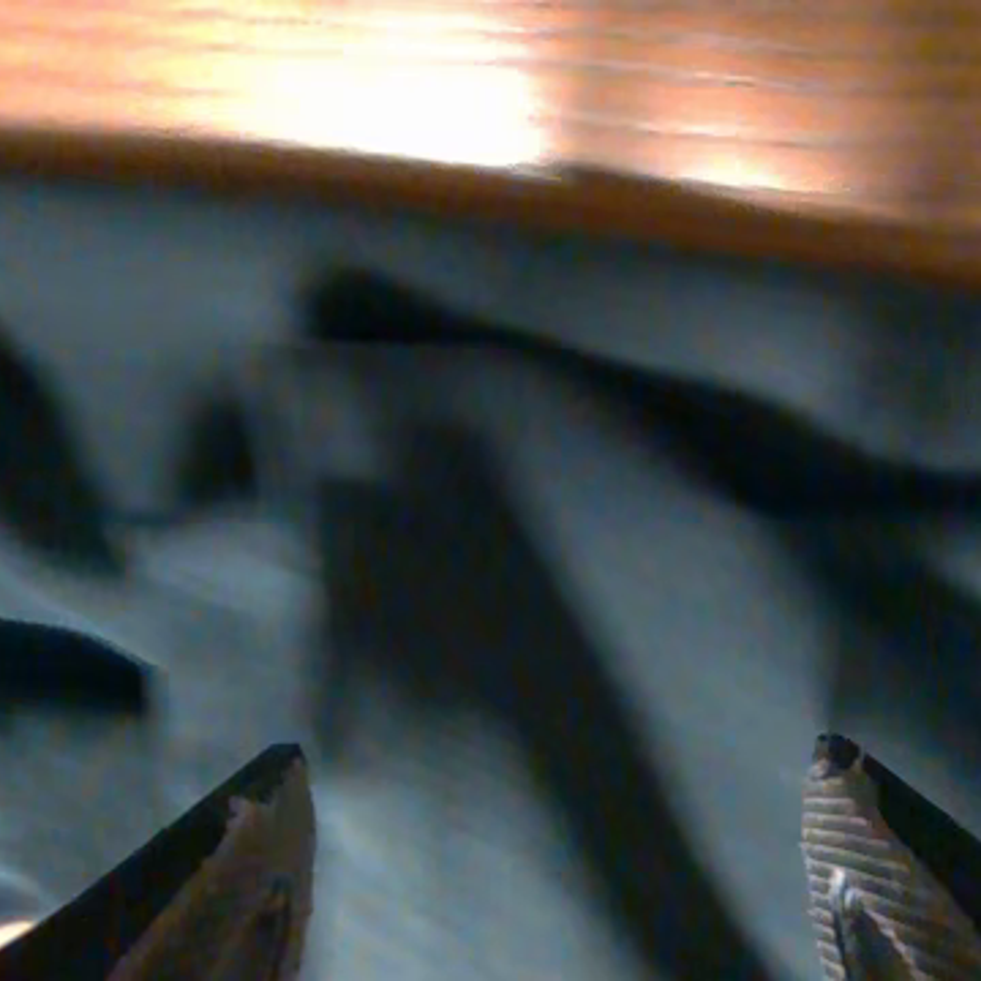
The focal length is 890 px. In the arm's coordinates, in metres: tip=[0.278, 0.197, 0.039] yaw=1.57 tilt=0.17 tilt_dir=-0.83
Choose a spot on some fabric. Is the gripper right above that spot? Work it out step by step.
Fabric: at (535, 519)
Going straight down, the gripper lands at: (588, 587)
Offset right in the picture ≈ -0.008 m
Offset up in the picture ≈ 0.010 m
Picture right, in the arm's axes = (cos(yaw), sin(yaw)) = (cos(1.57), sin(1.57)) = (0.001, 1.000)
Picture up, in the arm's axes = (-sin(yaw), cos(yaw)) = (-1.000, 0.001)
Move = offset right × picture right + offset up × picture up = -0.008 × (0.001, 1.000) + 0.010 × (-1.000, 0.001) = (-0.010, -0.008) m
New position = tip + move = (0.278, 0.197) + (-0.010, -0.008) = (0.268, 0.189) m
Distance to move = √((-0.010)² + (-0.008)²) = 0.013 m
Lined up (within 0.02 m)? 0.013 < 0.02, so yes
